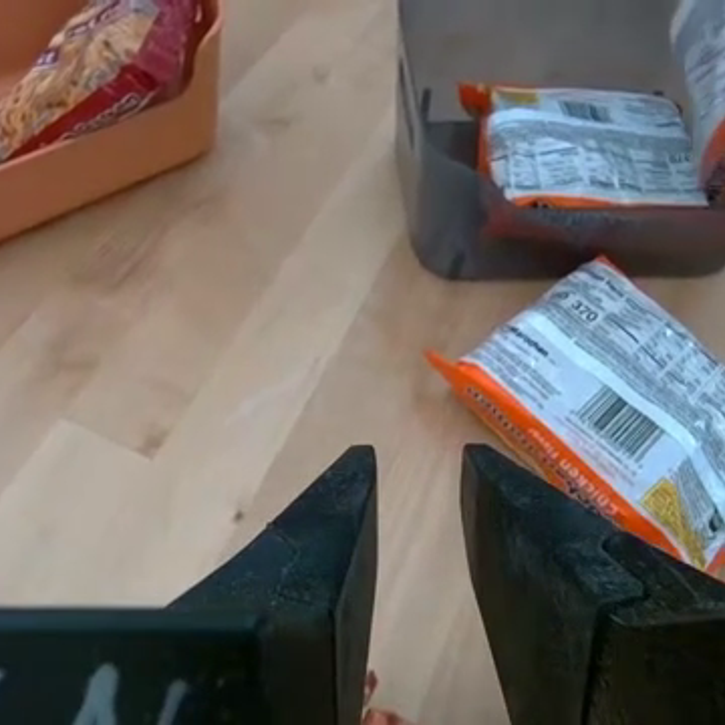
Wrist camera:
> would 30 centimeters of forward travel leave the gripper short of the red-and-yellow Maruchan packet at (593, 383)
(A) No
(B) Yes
A
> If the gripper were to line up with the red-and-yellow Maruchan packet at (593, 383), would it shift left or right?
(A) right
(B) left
A
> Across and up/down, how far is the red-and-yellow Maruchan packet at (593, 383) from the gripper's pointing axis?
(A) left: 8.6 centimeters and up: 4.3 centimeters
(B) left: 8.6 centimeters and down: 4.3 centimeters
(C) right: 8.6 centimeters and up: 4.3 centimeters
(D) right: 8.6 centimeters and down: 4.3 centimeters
D
